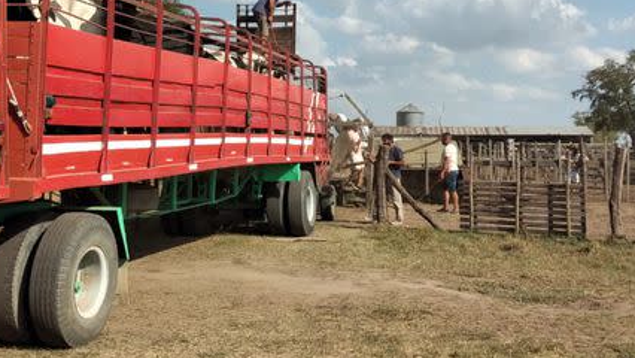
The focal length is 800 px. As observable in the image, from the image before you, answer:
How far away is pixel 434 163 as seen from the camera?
94.8 ft

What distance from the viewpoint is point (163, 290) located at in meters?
8.87

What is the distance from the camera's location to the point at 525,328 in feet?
23.5

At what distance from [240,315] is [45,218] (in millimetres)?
2188

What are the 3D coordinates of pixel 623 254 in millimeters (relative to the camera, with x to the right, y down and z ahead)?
(4550, 1114, 11791)

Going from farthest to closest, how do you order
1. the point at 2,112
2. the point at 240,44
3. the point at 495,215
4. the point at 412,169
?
the point at 412,169, the point at 495,215, the point at 240,44, the point at 2,112

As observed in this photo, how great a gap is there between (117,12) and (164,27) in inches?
40.8

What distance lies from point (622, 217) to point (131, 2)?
15.5 meters

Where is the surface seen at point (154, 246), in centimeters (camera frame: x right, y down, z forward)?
(-250, 103, 1239)

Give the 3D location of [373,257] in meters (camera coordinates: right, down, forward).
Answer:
(0.83, 1.15, 11.82)

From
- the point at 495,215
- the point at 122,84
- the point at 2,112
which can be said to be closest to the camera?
the point at 2,112

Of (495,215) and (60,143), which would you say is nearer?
(60,143)

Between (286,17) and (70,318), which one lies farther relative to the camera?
(286,17)

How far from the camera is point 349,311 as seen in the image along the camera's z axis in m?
7.92

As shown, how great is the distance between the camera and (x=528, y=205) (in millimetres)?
13985

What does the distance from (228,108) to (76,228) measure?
367cm

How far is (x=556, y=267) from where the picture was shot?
1104 centimetres

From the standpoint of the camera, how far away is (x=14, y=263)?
584cm

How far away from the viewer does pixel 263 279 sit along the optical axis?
9774mm

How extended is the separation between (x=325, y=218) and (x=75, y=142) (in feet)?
36.5

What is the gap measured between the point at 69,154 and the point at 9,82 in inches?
30.3

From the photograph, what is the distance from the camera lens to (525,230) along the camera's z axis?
1402cm

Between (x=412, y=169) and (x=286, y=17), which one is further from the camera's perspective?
(x=412, y=169)
